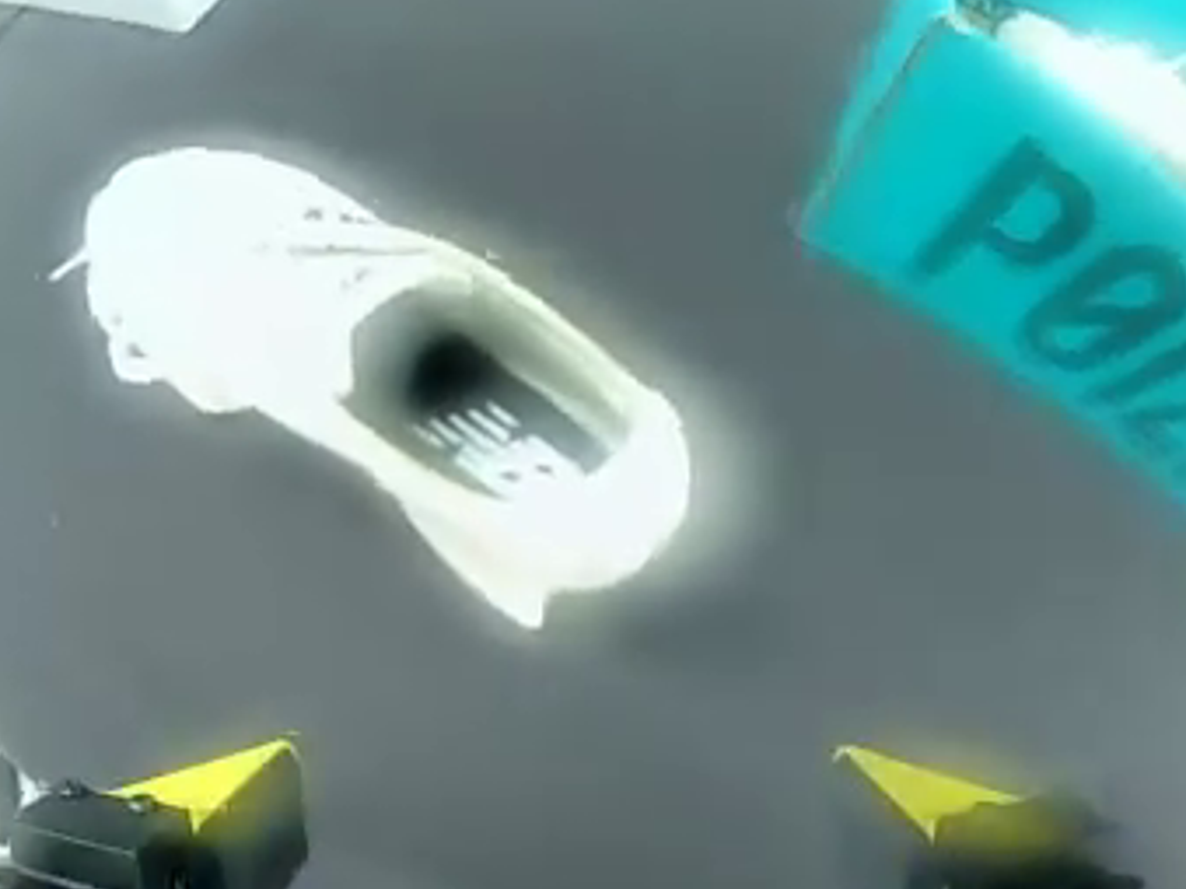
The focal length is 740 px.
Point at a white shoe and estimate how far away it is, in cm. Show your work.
Position in the image: (243, 288)
Edge pixels: (331, 450), (454, 250)
Size in pixels = √((454 − 331)² + (450 − 250)²) = 235 px
True size ≈ 6.8 cm
Distance from the camera = focal length × true size ÷ size in pixels = 740 × 6.8 ÷ 235 = 21.4 cm
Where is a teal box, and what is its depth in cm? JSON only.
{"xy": [984, 194], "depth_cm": 24.6}
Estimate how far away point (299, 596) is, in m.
0.29
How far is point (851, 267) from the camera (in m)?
0.33
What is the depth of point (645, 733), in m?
0.29
